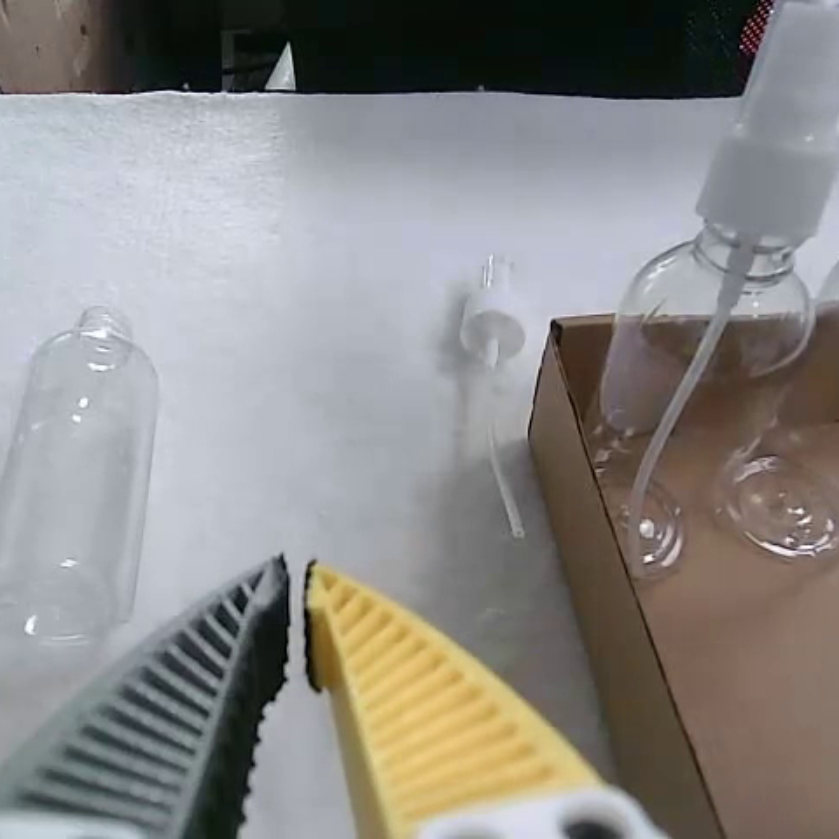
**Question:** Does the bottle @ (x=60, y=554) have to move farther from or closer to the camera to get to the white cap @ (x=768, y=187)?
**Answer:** closer

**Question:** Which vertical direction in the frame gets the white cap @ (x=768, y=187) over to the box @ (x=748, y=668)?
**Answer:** down

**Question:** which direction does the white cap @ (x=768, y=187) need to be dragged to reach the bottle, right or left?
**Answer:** left

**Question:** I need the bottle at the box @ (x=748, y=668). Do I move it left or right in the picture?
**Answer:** right

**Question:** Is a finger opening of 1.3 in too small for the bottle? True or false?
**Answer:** true

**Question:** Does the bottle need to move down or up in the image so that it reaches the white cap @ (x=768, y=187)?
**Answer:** up

